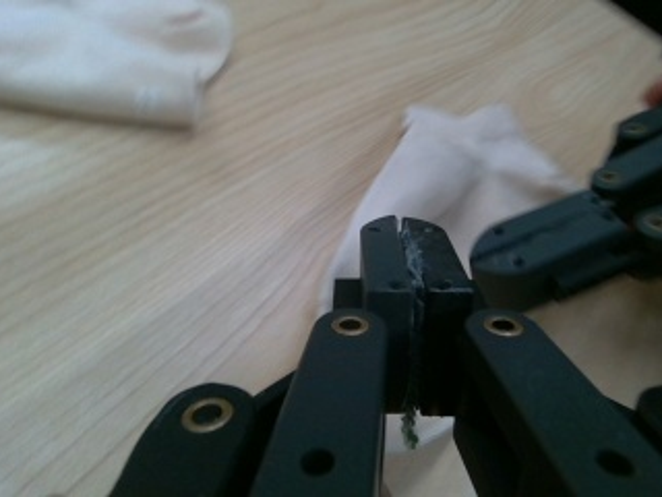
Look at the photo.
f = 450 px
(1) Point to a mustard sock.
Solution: I don't see any mustard sock in this image.
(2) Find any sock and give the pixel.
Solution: (x=454, y=168)
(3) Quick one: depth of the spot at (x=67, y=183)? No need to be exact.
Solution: 148 mm
